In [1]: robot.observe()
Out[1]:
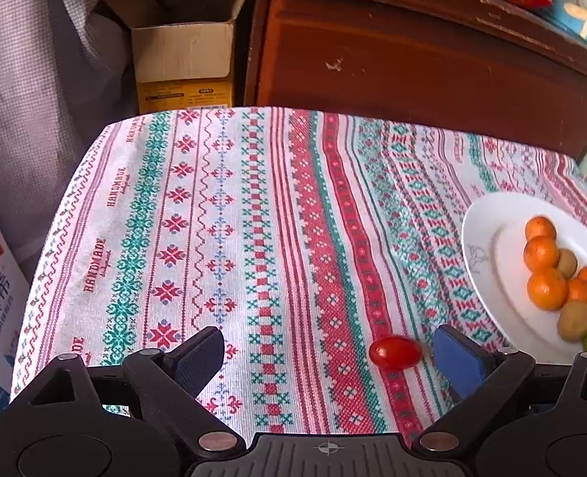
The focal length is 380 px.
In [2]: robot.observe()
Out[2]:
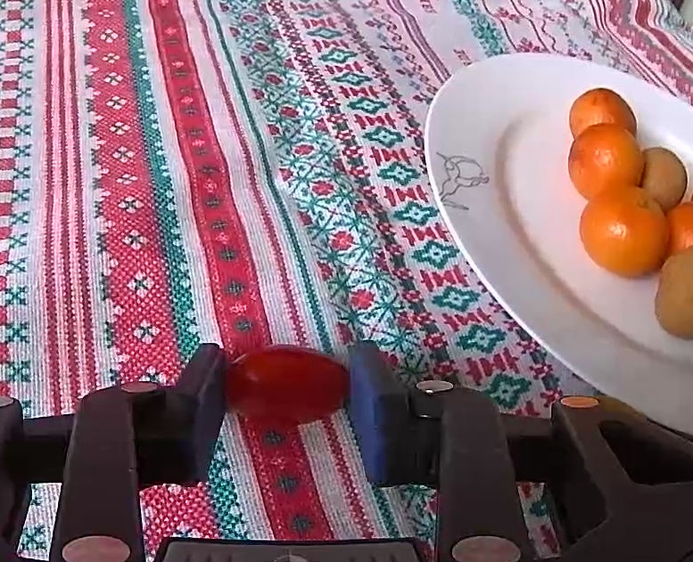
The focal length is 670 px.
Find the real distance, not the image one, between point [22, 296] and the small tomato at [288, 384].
~7.8 cm
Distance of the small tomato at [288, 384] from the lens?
Its depth is about 15.9 cm.
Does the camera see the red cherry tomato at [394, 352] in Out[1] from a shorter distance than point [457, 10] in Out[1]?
yep
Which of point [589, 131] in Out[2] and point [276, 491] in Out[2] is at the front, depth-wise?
Looks like point [276, 491] in Out[2].
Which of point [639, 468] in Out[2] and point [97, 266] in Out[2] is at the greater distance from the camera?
Point [97, 266] in Out[2] is deeper.
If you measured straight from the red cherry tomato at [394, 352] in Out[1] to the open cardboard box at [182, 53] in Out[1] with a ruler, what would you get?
That's roughly 39.6 cm.
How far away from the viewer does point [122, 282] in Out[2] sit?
Depth: 18.2 cm.
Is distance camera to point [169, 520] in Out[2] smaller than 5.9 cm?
nope
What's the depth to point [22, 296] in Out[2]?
16.8 cm.
